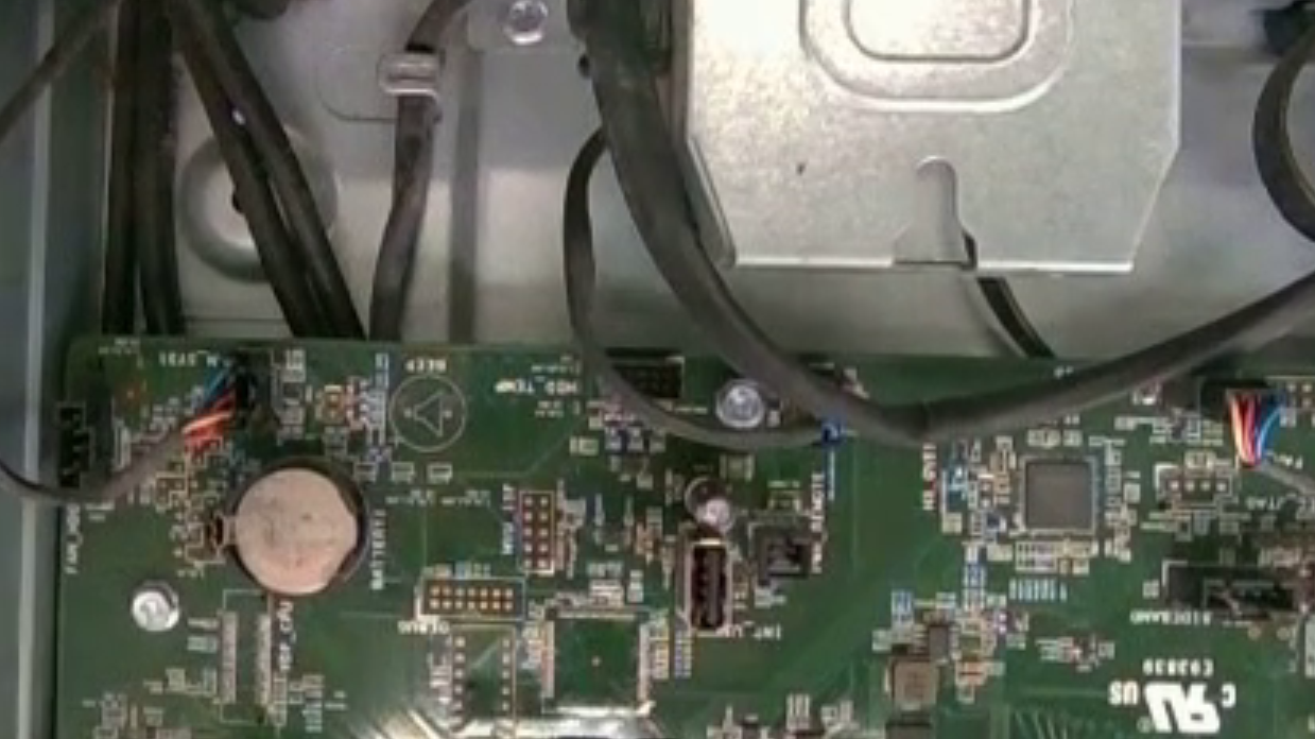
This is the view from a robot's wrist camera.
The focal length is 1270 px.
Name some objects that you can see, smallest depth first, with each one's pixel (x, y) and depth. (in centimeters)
- black cable: [597, 361]; 20.2 cm
- black cable: [998, 294]; 20.8 cm
- silver metal bracket: [402, 71]; 21.8 cm
- black cable: [119, 256]; 21.9 cm

